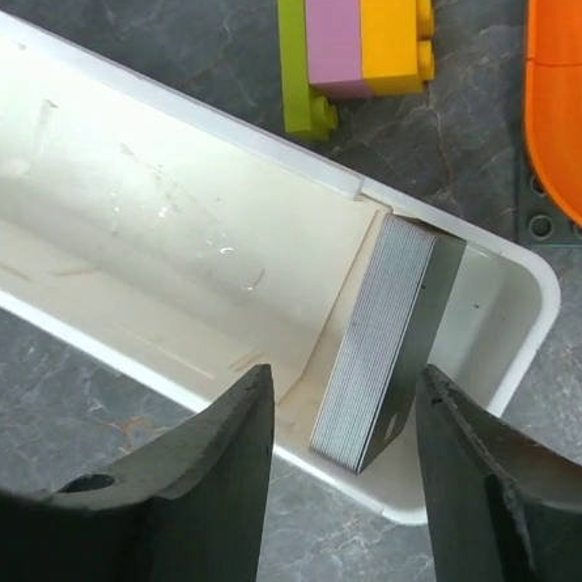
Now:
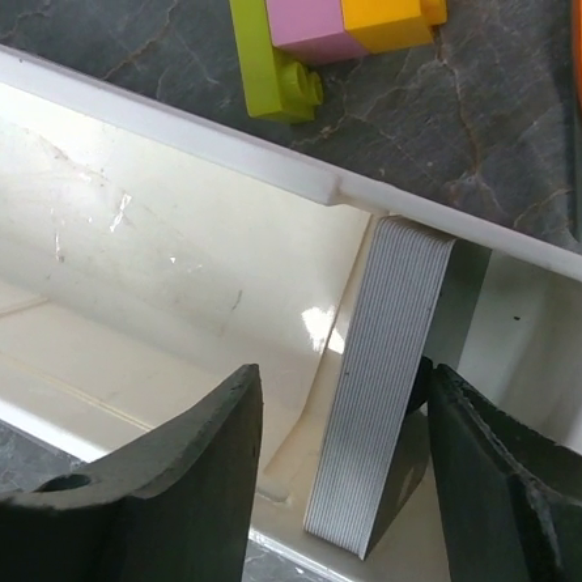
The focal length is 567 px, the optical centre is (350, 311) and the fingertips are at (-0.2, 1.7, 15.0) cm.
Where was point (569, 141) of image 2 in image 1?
[516, 173]
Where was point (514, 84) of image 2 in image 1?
[480, 128]
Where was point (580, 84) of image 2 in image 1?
[524, 133]
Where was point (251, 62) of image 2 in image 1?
[291, 92]
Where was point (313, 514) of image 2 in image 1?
[317, 438]
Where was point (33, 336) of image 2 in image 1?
[92, 292]
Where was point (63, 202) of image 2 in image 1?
[123, 188]
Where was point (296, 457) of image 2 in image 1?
[300, 400]
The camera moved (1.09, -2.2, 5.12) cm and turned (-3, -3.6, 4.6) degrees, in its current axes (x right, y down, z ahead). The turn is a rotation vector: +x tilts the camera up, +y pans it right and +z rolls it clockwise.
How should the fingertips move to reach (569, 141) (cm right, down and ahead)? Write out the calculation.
Match in image 1: (516, 173)
Lens distortion: small
Without the rotation = (516, 173) rotated by (3, 3.6, -4.6) degrees = (545, 123)
Parallax in x = 545 - 569 = -24 px
Pixels from centre = 545 - 350 = 195 px
Depth = (focal length * move right - pixels from centre * move ahead) / parallax = (567 * 1.09 - 195 * 5.12) / (-24) = (618.03 - 998.4) / (-24) = -380.37 / (-24) = 15.8 cm
Right of the camera = (x - centre x) * depth / focal length = (569 - 350) * 15.8 / 567 = 6.1 cm
Down from the camera = (y - centre y) * depth / focal length = (141 - 311) * 15.8 / 567 = -4.7 cm
Offset = (right, down, depth) - fingertips = (6.1, -4.7, 15.8) - (-0.2, 1.7, 15.0) = (6.3, -6.4, 0.8) cm
Between the fingers? no
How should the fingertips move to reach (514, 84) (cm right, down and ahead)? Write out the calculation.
Match in image 1: (480, 128)
Lens distortion: small
Without the rotation = (480, 128) rotated by (3, 3.6, -4.6) degrees = (504, 80)
Parallax in x = 504 - 514 = -10 px
Pixels from centre = 504 - 350 = 154 px
Depth = (focal length * move right - pixels from centre * move ahead) / parallax = (567 * 1.09 - 154 * 5.12) / (-10) = (618.03 - 788.48) / (-10) = -170.45 / (-10) = 17.0 cm
Right of the camera = (x - centre x) * depth / focal length = (514 - 350) * 17.0 / 567 = 4.9 cm
Down from the camera = (y - centre y) * depth / focal length = (84 - 311) * 17.0 / 567 = -6.8 cm
Offset = (right, down, depth) - fingertips = (4.9, -6.8, 17.0) - (-0.2, 1.7, 15.0) = (5.1, -8.5, 2.0) cm
Between the fingers? no
